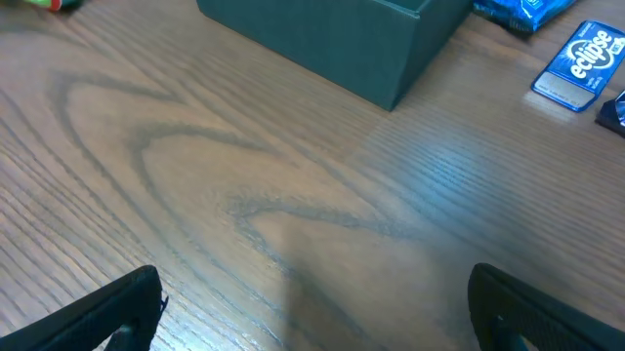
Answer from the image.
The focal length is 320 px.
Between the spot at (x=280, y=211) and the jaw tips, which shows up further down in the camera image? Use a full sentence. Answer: The jaw tips are further down in the camera image.
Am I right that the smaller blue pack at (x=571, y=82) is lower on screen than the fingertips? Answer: No.
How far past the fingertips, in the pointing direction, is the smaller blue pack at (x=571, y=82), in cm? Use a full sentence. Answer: Depth-wise, along the approach, the smaller blue pack at (x=571, y=82) lies in front of the fingers by 16.0 cm.
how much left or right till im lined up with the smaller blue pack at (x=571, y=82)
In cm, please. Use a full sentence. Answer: Taken left-right from the claw, the smaller blue pack at (x=571, y=82) is located 18.5 cm right.
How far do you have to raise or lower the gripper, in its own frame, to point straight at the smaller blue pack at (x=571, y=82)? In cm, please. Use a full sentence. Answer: For the arm to point straight at the smaller blue pack at (x=571, y=82), its up/down shift in the gripper's own frame is 3.8 cm up.
